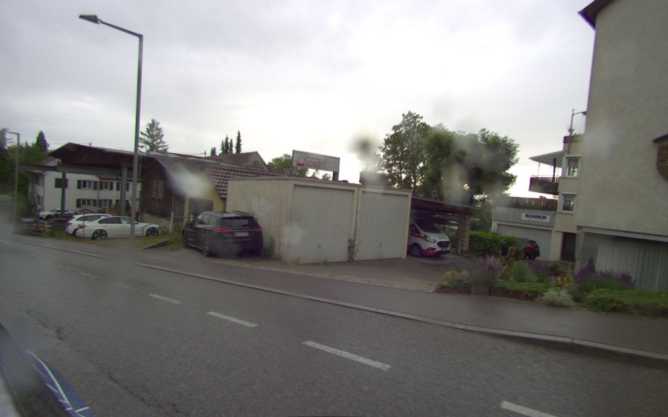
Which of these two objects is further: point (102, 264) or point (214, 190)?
point (214, 190)

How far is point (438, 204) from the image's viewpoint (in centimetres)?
1673

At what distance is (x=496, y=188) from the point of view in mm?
18085

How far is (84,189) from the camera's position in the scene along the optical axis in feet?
176

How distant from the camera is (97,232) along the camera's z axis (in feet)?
66.0

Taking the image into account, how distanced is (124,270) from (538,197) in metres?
28.2

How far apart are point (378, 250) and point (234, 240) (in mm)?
5820

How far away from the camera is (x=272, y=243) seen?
1199 cm

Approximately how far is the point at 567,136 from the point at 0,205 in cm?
6079

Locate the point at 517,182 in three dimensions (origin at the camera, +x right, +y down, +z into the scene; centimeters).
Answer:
(984, -126, 1815)

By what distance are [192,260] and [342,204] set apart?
5407mm

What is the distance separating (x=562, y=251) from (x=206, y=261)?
26048mm

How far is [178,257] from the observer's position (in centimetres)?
1172

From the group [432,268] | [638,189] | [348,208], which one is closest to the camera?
[638,189]

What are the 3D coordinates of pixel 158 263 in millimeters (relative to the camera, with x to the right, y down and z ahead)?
(-5042, 1615, 10277)

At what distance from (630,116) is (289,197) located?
9518 mm

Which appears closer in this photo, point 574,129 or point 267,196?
point 267,196

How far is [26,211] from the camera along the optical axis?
149 feet

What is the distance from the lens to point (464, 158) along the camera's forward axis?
17749 mm

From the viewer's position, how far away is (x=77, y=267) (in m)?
10.1

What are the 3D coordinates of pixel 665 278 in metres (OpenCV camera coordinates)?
(8.22, 1.68, 8.47)

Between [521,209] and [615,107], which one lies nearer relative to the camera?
[615,107]

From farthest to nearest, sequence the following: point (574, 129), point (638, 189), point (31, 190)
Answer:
1. point (31, 190)
2. point (574, 129)
3. point (638, 189)
